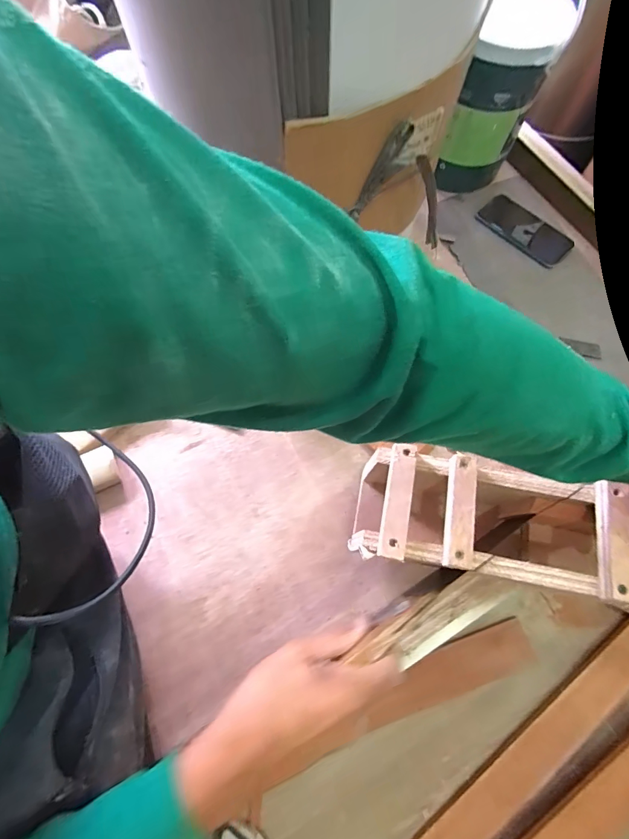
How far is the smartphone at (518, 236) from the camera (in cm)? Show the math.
Opposite edges: (484, 204), (564, 258)
True size across the view ≈ 16.2 cm
Size in pixels = sqrt((564 - 484)^2 + (258 - 204)^2) = 97 px
Focal length ≈ 390 px
Depth = focal length * true size / size in pixels = 390 * 16.2 / 97 = 65.1 cm
